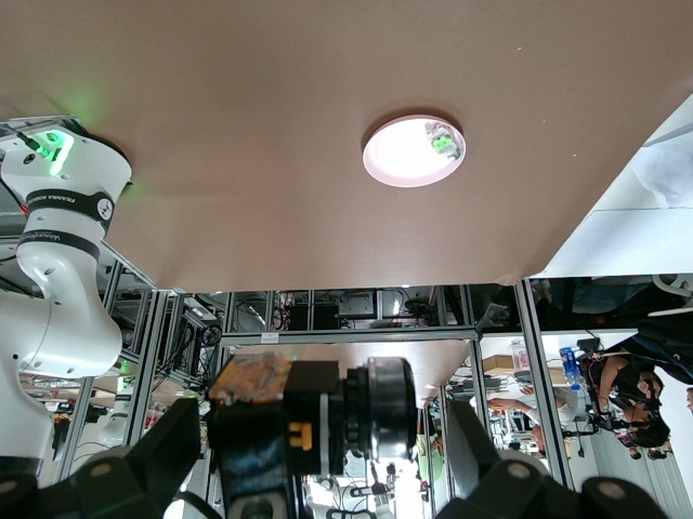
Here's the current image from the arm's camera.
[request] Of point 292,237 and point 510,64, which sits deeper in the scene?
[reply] Farther: point 292,237
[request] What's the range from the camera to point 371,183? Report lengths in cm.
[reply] Maybe 85.6 cm.
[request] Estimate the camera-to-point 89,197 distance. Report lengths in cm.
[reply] Its depth is about 70.4 cm.
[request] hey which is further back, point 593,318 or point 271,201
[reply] I'd go with point 593,318.
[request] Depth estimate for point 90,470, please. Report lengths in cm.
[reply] Estimated at 10.3 cm.
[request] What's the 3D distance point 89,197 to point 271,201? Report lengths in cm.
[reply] About 34.2 cm, straight-line.
